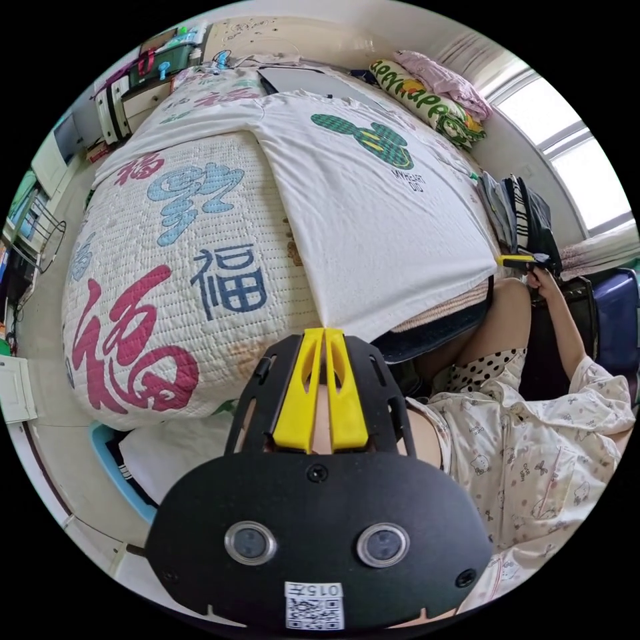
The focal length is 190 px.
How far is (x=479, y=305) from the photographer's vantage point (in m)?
0.407

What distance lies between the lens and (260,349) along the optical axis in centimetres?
22.2

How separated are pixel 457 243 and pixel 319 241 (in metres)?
0.364

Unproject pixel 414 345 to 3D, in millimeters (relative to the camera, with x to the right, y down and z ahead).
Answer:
(156, 34, 300)

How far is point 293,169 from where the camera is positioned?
26.8 cm

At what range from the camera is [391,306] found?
276 millimetres

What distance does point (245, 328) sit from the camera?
214 millimetres

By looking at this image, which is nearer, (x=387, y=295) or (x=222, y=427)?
(x=387, y=295)

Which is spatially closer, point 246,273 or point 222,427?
point 246,273

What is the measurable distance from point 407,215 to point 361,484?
0.418 m

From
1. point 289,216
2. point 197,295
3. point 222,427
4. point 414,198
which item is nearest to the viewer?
point 197,295

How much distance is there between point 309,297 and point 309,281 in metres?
0.022

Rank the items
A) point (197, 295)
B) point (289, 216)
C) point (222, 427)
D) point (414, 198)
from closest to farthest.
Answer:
point (197, 295), point (289, 216), point (414, 198), point (222, 427)

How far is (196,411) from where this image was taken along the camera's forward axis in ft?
0.761

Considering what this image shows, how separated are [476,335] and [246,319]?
67.7 centimetres

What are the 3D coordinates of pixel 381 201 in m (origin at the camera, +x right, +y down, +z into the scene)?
(0.112, -0.239, 0.305)

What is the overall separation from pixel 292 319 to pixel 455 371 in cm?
61.6

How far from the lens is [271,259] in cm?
23.3

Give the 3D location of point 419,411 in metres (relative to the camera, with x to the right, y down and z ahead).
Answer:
(0.241, 0.213, 0.406)

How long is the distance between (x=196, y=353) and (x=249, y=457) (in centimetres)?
19.6

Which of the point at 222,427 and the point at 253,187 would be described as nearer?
the point at 253,187

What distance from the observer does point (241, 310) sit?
0.692 ft

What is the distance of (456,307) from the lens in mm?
345
